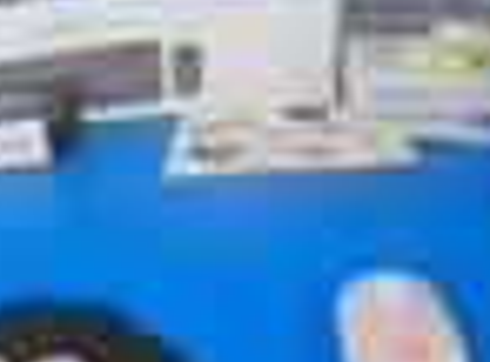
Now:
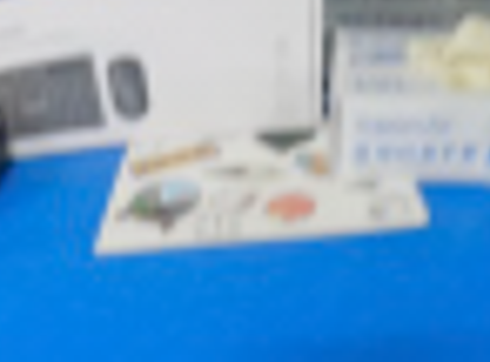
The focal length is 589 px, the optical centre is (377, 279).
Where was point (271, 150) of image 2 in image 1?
[296, 121]
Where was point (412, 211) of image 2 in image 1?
[406, 155]
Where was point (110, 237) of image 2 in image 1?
[176, 167]
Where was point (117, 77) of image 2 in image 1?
[178, 61]
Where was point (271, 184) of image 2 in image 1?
[298, 139]
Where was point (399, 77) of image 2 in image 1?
[395, 61]
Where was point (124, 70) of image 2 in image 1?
[184, 56]
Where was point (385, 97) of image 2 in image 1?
[385, 74]
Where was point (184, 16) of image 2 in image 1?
[235, 16]
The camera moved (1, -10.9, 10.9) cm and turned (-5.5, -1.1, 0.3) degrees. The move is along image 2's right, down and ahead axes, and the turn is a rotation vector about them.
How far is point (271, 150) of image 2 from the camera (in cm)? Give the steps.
Same point in image 1: (296, 121)
Lens distortion: too large to triangulate
Depth: about 42.1 cm
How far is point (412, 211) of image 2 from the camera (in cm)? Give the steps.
Same point in image 1: (406, 155)
Lens distortion: small
Without the rotation = (406, 155) rotated by (5.5, 1.1, -0.3) degrees = (417, 94)
Parallax in y = 94 - 211 = -117 px
Pixels from centre = 94 - 279 = -185 px
Depth = (focal length * move down - pixels from centre * move ahead) / parallax = (589 * (-10.9) - (-185) * 10.9) / (-117) = (-6420.1 - (-2016.5)) / (-117) = -4403.6 / (-117) = 37.6 cm
